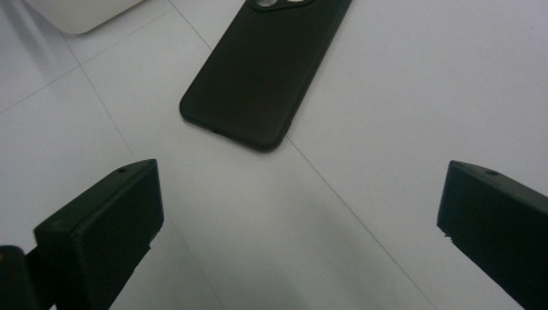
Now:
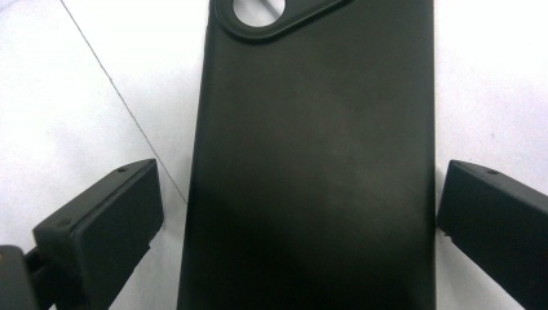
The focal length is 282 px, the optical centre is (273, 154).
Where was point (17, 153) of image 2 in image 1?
[162, 75]
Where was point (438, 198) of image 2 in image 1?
on the gripper
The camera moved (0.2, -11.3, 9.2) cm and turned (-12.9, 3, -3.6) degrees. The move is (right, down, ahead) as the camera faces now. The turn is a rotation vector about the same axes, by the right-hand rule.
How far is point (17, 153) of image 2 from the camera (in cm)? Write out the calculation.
Match in image 1: (162, 75)
Lens distortion: small
Without the rotation = (162, 75) rotated by (12.9, -3, 3.6) degrees = (140, -11)
Parallax in y = -11 - 153 = -164 px
Pixels from centre = -11 - 154 = -165 px
Depth = (focal length * move down - pixels from centre * move ahead) / parallax = (282 * (-11.3) - (-165) * 9.2) / (-164) = (-3186.6 - (-1518)) / (-164) = -1668.6 / (-164) = 10.2 cm
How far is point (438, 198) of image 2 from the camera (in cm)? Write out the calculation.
Match in image 1: it moves with the camera, so can't triangulate
Estimated depth ≈ 8.6 cm
